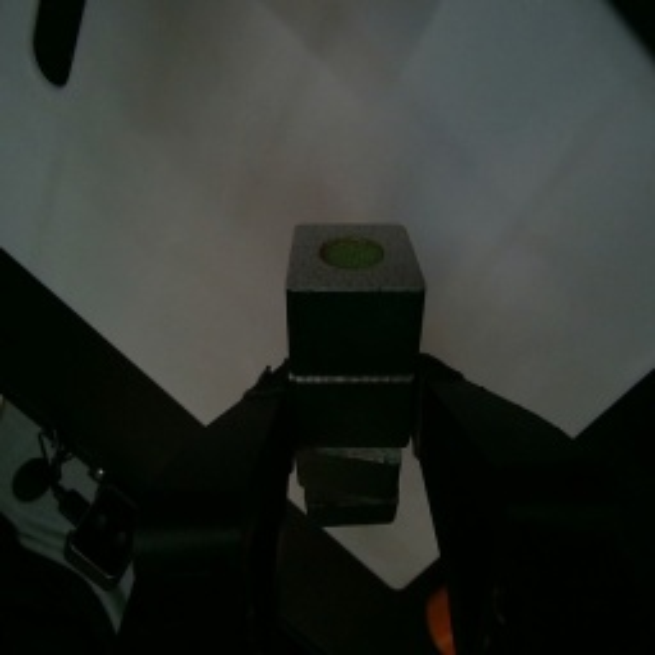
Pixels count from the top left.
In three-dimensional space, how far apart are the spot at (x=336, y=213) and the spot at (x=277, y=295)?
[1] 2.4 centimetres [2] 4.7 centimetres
[2] 4.7 centimetres
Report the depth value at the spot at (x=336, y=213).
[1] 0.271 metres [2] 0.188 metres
[2] 0.188 metres
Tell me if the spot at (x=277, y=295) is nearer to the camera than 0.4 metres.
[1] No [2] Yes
[2] Yes
